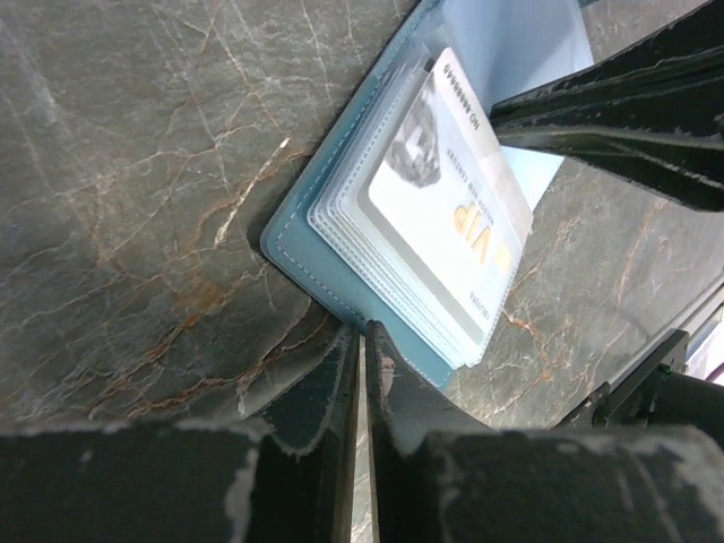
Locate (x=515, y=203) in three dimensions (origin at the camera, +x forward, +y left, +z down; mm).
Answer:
(180, -57, -25)

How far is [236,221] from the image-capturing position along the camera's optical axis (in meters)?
0.119

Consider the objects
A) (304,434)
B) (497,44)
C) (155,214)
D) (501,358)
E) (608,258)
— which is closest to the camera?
(304,434)

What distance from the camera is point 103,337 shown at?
0.103 meters

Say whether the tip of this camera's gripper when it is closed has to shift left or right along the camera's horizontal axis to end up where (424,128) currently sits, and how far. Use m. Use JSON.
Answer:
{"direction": "right", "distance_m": 0.018}

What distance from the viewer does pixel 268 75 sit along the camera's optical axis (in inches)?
4.62

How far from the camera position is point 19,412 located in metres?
0.095

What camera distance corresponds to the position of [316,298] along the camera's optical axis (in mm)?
138

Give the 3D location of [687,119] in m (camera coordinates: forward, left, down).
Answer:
(0.116, -0.078, -0.037)

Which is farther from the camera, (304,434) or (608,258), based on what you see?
(608,258)

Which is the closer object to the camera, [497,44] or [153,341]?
[153,341]

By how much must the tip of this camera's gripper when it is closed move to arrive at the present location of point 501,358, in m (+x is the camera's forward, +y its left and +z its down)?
(0.077, -0.065, 0.021)

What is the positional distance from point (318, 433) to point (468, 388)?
0.152 m

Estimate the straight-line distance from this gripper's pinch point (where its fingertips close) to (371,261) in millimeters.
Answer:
28

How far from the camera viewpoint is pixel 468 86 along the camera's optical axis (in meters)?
0.150

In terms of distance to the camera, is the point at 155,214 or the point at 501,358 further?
the point at 501,358

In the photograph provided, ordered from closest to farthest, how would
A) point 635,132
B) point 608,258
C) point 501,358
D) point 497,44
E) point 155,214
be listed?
point 155,214 < point 635,132 < point 497,44 < point 501,358 < point 608,258

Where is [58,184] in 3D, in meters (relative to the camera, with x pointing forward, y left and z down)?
(0.092, 0.057, -0.016)

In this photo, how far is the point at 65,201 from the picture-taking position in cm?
9.3

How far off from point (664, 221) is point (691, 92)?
290 mm

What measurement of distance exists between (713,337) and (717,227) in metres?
0.165

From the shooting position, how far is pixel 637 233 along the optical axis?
1.067 ft

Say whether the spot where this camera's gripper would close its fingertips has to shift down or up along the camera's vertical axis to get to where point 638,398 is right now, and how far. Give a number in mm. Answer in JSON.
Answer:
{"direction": "down", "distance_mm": 79}

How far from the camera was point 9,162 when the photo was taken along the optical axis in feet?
0.283

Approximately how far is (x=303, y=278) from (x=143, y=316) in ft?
0.135

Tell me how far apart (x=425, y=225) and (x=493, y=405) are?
4.83 inches

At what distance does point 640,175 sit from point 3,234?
0.177 metres
